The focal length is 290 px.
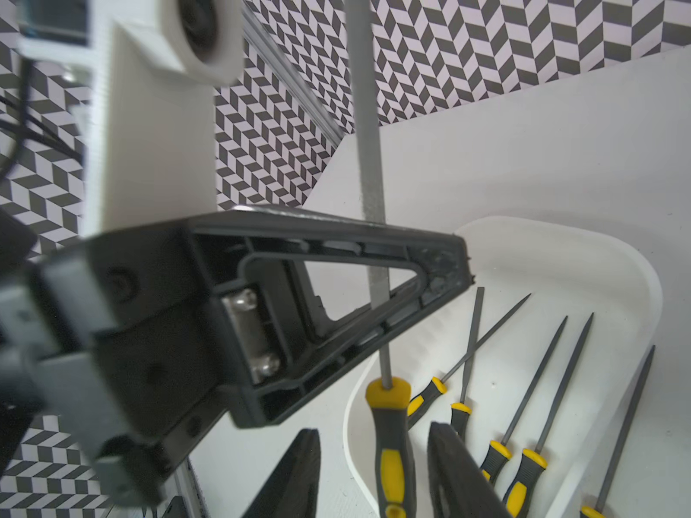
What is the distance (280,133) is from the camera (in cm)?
67.0

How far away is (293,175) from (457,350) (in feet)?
1.81

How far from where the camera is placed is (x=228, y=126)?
0.61 meters

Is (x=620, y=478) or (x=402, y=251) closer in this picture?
(x=402, y=251)

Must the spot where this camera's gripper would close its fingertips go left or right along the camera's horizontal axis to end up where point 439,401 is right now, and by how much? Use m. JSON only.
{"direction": "right", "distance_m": 0.084}

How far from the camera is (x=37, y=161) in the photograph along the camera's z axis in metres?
0.44

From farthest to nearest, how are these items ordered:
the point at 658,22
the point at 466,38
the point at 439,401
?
the point at 466,38 → the point at 658,22 → the point at 439,401

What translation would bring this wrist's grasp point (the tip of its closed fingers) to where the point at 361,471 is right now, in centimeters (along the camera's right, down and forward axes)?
(0.6, 10.3, 13.0)

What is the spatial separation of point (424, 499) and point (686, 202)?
0.32 m

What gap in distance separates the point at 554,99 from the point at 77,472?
923 millimetres

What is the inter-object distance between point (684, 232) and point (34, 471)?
881 mm

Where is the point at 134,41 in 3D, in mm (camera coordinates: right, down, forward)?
(-55, -52, 78)

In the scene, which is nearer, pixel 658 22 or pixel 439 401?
pixel 439 401

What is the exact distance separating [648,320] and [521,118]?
310mm

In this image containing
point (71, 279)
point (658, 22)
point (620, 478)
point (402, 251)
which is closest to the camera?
point (71, 279)

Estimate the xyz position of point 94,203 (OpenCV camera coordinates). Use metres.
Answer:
(-0.059, -0.012, 0.069)

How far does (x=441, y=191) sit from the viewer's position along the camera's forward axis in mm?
409

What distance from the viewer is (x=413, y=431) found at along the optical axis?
0.27 meters

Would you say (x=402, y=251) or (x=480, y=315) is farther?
(x=480, y=315)

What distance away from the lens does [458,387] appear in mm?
268

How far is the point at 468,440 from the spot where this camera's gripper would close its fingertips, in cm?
20.1

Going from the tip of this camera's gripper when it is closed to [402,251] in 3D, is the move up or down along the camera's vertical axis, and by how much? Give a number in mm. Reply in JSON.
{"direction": "up", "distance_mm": 56}

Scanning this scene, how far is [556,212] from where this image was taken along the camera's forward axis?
0.972 ft

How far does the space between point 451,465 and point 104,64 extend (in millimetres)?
124

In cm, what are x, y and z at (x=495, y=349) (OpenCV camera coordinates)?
(14.0, 7.9, 26.5)

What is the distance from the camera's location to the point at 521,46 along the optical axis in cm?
38.6

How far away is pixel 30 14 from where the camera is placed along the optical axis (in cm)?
7.7
